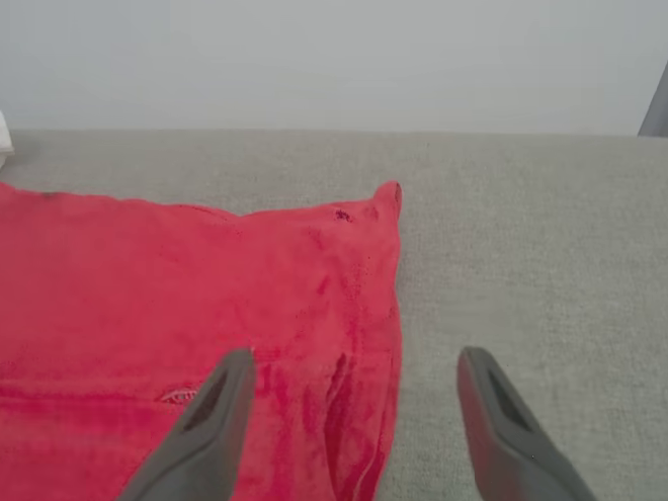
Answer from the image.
Tell me the distance from the viewpoint to the spot at pixel (665, 439). I need it in centimeters.
18.8
What's the range from the camera to the spot at pixel (114, 72), in centimeters?
53.8
Tell which is farther away: the spot at pixel (137, 239) or the spot at pixel (2, 342).
spot at pixel (137, 239)
